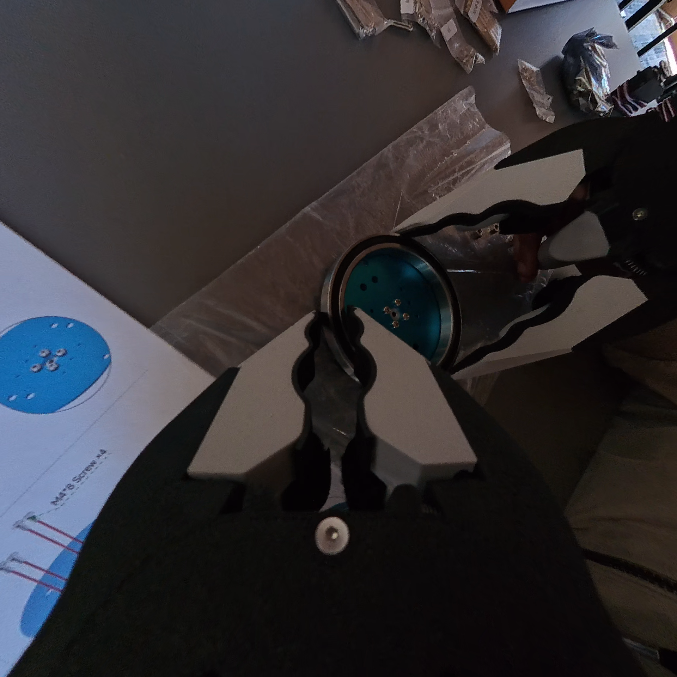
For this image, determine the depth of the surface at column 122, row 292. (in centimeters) 11.9 cm
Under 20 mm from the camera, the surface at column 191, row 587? no
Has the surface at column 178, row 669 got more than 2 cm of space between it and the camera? yes
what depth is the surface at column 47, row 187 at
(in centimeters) 11.3 cm
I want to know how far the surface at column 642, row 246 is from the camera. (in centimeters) 13.9 cm
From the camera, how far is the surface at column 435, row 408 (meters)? 0.080 m
